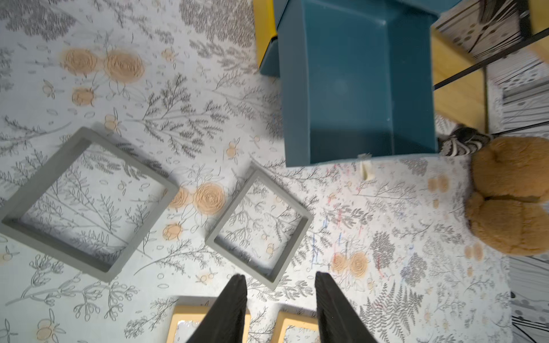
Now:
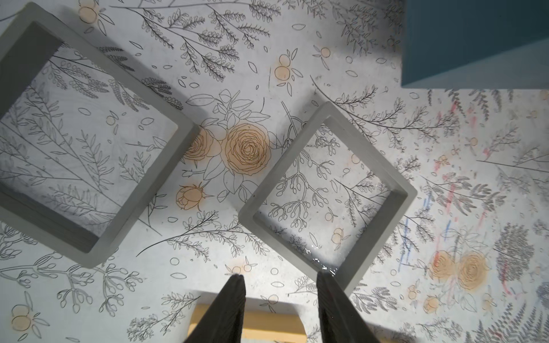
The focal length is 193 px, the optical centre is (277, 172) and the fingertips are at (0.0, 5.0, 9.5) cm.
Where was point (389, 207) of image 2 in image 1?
[300, 227]
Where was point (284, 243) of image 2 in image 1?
[236, 256]
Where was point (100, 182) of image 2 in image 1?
[111, 226]
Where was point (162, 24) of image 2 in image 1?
[157, 128]
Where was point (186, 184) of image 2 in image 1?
[170, 223]
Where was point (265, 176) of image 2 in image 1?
[222, 214]
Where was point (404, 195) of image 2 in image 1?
[307, 220]
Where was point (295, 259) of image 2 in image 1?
[244, 266]
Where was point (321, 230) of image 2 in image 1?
[259, 246]
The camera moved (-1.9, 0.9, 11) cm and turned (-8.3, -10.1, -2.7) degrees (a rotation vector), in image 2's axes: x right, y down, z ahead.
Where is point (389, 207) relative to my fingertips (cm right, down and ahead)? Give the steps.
Same point in image 1: (300, 227)
Lens distortion: small
With the camera's turn undone = (300, 227) rotated by (8.3, 10.1, 2.7) degrees = (332, 201)
Disparity in x = 332 - 389 = -57 px
Pixels from centre = 332 - 277 = 55 px
Depth = (focal length · move right - pixels from centre · move ahead) / disparity = (193 · (-1.9) - 55 · 11) / (-57) = (-366.7 - 605) / (-57) = -971.7 / (-57) = 17.0 cm
Right of the camera ≈ 9.8 cm
Down from the camera ≈ 2.9 cm
From the fingertips = (right, down, depth) - fingertips = (9.8, 2.9, 17.0) - (0.0, 5.0, 9.5) = (9.8, -2.1, 7.5) cm
Between the fingers? no
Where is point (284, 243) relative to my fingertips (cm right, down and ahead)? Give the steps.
Same point in image 1: (236, 256)
Lens distortion: small, but non-square pixels can throw off triangulation
Depth ≈ 15.3 cm
Right of the camera ≈ 0.6 cm
Down from the camera ≈ 5.3 cm
From the fingertips = (right, down, depth) - fingertips = (0.6, 5.3, 15.3) - (0.0, 5.0, 9.5) = (0.6, 0.3, 5.8) cm
Between the fingers? no
